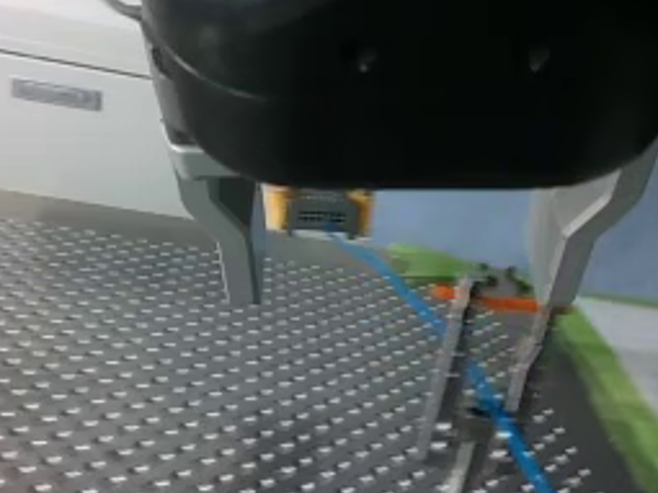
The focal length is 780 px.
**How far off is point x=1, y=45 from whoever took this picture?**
105.2 centimetres or so.

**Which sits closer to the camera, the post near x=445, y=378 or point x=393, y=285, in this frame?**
It's the post near x=445, y=378.

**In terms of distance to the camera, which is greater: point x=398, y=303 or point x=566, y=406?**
Point x=398, y=303.

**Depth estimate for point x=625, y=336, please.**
64.2 centimetres, roughly.

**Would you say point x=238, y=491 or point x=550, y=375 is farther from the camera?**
Looks like point x=550, y=375.

